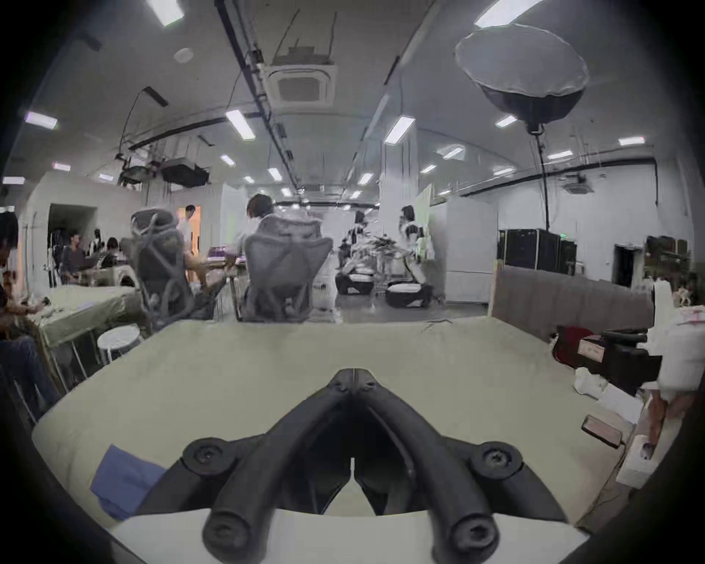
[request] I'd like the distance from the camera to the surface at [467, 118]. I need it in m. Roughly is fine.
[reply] 4.23 m
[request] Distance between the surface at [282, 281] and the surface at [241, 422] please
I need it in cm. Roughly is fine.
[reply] 86 cm
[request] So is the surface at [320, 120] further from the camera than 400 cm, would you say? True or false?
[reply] True
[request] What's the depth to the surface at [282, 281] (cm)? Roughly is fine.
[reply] 116 cm
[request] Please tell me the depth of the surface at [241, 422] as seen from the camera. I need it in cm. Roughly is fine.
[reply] 39 cm
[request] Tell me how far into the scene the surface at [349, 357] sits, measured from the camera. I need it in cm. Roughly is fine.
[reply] 76 cm
